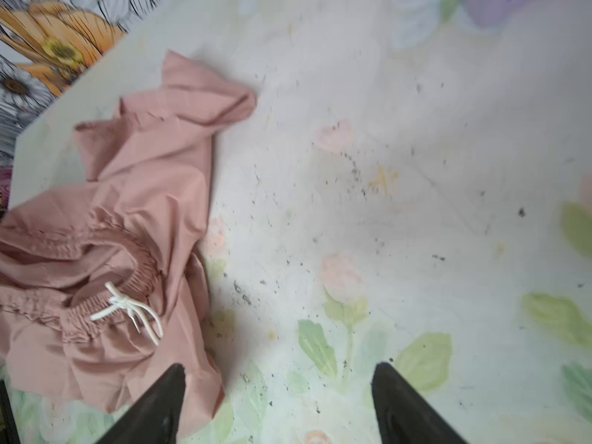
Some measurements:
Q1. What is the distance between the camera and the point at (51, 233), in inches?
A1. 12.5

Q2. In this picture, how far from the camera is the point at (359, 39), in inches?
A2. 10.4

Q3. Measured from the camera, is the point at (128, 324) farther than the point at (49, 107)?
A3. no

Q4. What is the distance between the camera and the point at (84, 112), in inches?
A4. 19.3

